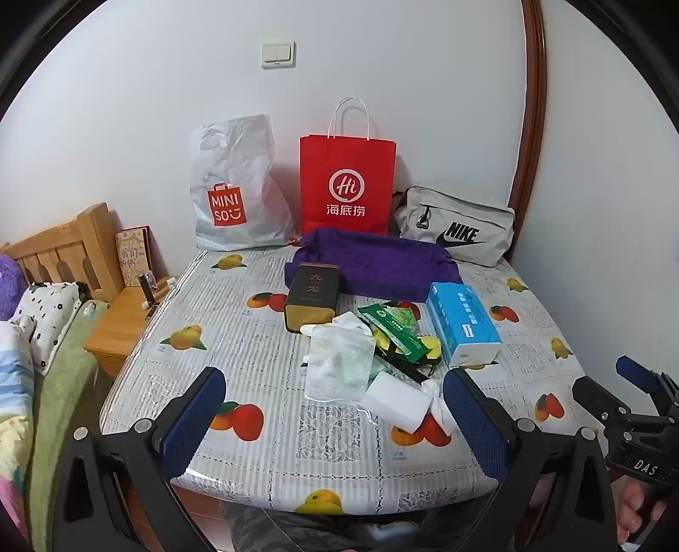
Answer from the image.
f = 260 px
Query: Identify the blue tissue pack and give its position relative to the camera as x, y, z in cm, using the axes x right, y down, z forward.
Result: (20.2, 4.8, 37.5)
Query: What is the 3D position of the green packet relative to the camera, given as x, y, z in cm with axes x right, y down, z forward?
Result: (9.1, 5.9, 38.4)
Query: where is the grey Nike pouch relative to the camera? answer as x, y, z in cm, using x right, y down, z forward.
Result: (32.0, -17.4, 61.9)
